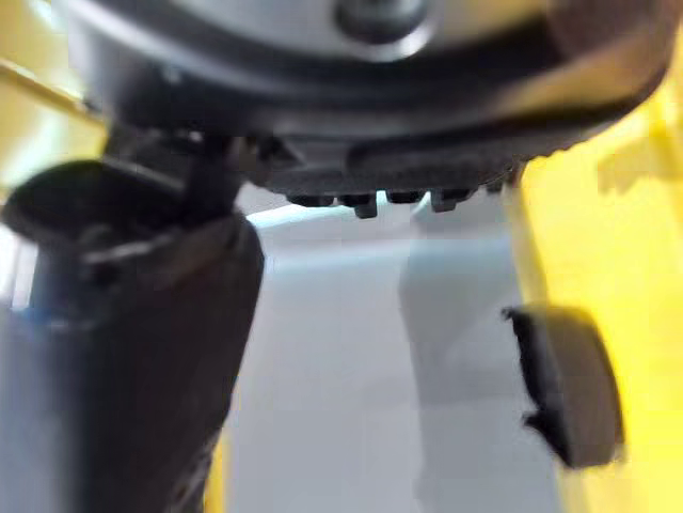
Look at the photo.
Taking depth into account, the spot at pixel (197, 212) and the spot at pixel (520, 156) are 58 millimeters apart.
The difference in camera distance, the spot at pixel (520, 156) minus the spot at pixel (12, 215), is 27 millimeters.
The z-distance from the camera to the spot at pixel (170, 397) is 50 millimeters.
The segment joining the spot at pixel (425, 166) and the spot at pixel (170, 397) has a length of 62 millimeters.
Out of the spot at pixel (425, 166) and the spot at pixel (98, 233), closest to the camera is the spot at pixel (98, 233).
